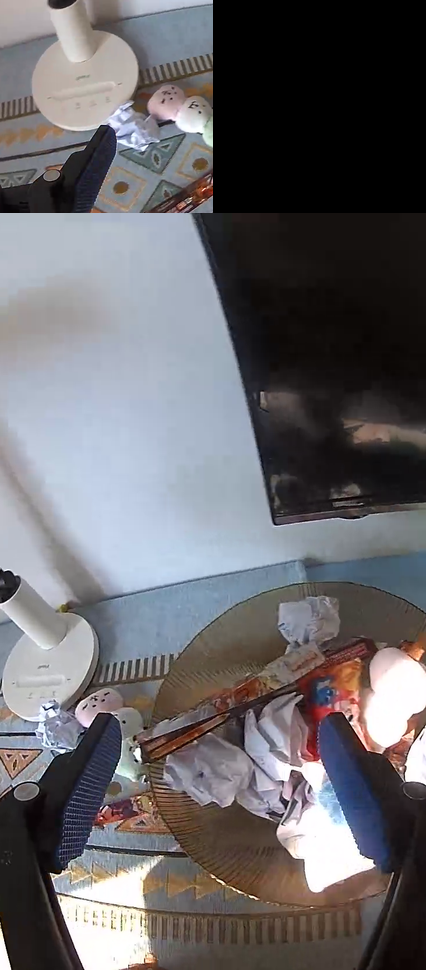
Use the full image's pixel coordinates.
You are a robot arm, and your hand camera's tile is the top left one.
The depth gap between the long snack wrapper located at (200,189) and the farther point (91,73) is 88 mm.
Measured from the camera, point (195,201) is 229 mm away.
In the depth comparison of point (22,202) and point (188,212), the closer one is point (22,202).
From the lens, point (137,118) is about 253 mm away.
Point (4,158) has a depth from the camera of 307 mm.
